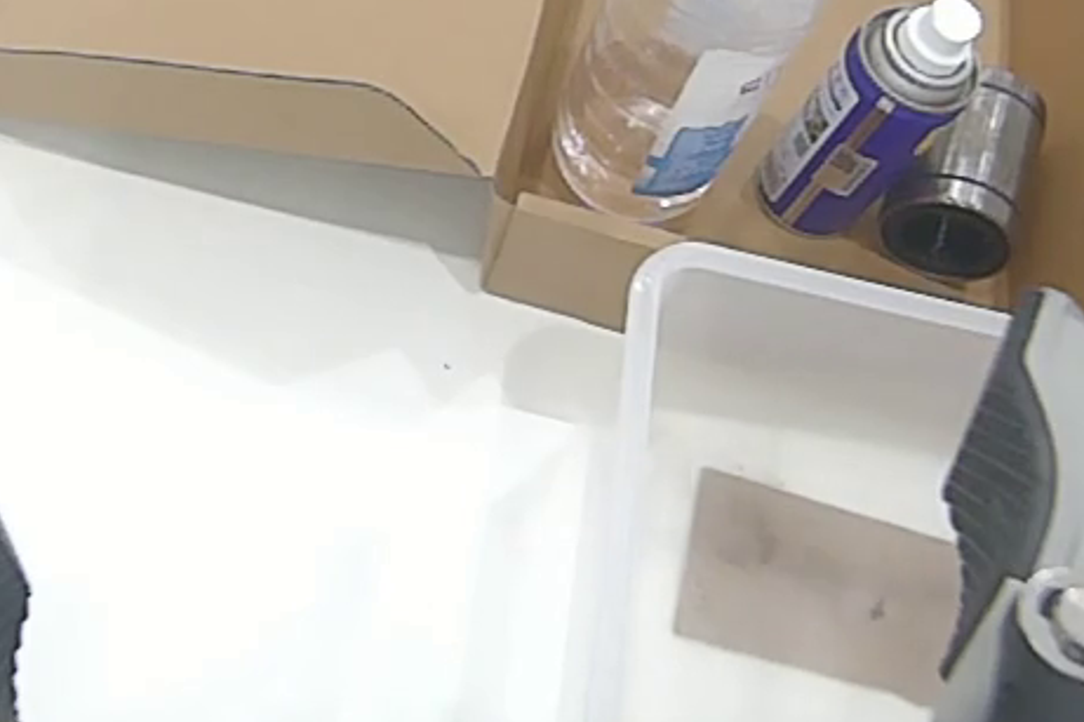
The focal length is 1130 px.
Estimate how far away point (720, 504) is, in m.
0.389
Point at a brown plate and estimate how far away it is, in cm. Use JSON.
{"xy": [819, 567], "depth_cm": 38.2}
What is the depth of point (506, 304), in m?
0.416
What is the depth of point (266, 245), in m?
0.414
